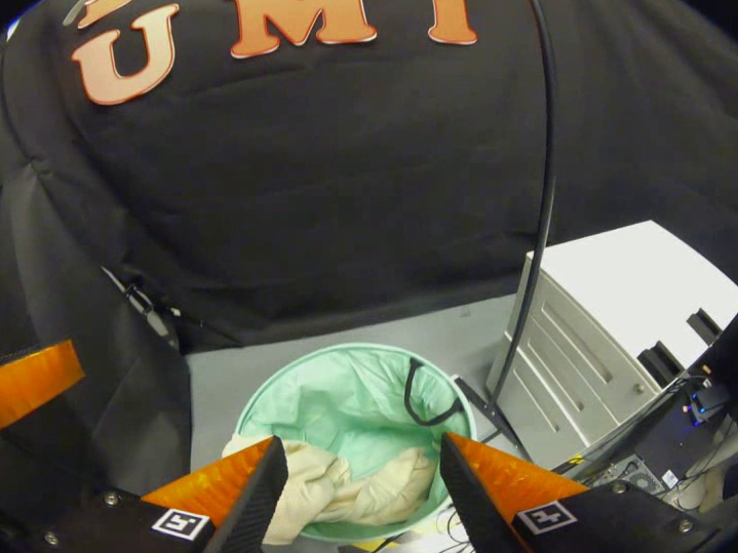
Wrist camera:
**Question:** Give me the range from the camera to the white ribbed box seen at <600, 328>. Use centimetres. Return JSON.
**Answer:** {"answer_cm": 46.0}

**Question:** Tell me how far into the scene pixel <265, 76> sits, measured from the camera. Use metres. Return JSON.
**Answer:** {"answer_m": 0.625}

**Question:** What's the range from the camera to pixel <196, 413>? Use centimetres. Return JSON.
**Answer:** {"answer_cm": 92.8}

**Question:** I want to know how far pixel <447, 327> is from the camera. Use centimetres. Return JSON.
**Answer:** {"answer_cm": 105.5}

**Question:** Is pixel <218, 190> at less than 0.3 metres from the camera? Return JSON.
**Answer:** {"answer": false}

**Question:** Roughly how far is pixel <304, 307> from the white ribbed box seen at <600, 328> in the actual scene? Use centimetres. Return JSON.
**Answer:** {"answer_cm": 84.5}

